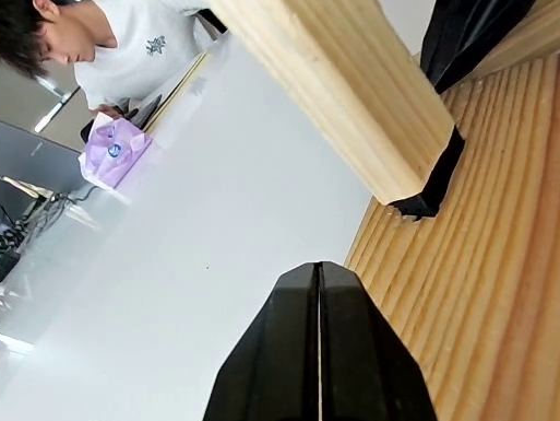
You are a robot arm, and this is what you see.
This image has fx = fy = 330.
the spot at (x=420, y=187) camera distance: 118 mm
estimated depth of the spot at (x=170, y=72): 1027 mm
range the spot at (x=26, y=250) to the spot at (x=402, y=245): 895 mm
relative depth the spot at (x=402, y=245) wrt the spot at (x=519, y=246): 31 mm
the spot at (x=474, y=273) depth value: 107 mm
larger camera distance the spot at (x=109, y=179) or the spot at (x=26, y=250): the spot at (x=26, y=250)
